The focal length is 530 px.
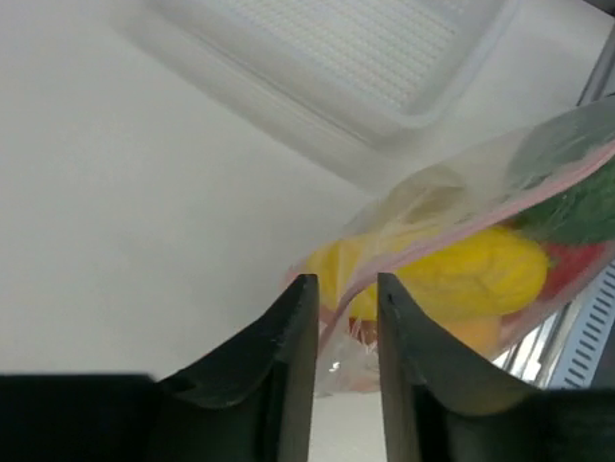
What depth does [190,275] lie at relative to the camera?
52.8 cm

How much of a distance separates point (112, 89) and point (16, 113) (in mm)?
99

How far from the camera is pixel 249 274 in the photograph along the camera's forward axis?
0.532 m

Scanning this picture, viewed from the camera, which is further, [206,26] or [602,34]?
[602,34]

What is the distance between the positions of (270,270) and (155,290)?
113 mm

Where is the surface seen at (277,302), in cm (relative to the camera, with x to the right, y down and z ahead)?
(-0.7, 1.6, 12.1)

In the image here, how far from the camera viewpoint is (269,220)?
55.0 cm

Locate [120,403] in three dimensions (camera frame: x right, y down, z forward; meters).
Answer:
(-0.012, 0.011, 0.034)

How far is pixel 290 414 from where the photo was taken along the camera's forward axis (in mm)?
89

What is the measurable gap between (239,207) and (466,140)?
270 millimetres

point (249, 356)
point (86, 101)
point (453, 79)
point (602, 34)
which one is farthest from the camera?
point (602, 34)

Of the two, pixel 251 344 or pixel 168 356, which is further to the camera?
pixel 168 356

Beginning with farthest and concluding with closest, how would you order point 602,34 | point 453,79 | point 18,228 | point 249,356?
point 602,34 → point 18,228 → point 453,79 → point 249,356

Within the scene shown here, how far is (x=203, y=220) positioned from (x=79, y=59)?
23.5 cm

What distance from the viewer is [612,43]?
2.136 ft

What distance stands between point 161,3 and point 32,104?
0.609ft

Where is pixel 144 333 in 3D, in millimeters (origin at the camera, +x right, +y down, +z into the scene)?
(-154, 97, 510)

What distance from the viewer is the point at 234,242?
0.541 metres

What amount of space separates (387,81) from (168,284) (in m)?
0.334

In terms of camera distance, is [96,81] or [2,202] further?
[96,81]

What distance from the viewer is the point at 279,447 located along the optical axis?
3.12 inches

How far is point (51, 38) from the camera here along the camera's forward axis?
0.597m

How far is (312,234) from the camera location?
549 mm
